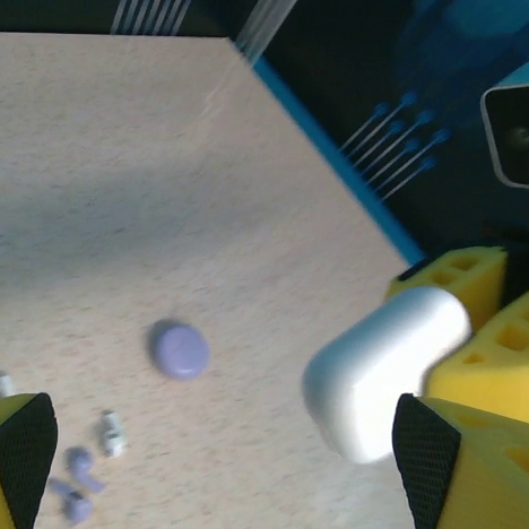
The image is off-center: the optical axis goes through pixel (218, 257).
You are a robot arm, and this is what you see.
Q1. Taking the camera as the origin, where is the disc? Express it as x, y, z in millimeters along x right, y down, z forward.
A1. (-31, 80, 374)

Q2. Determine the vector, in millimeters, from the camera's origin to the earbuds, with components along x right, y down, z forward.
A2. (-93, 150, 304)

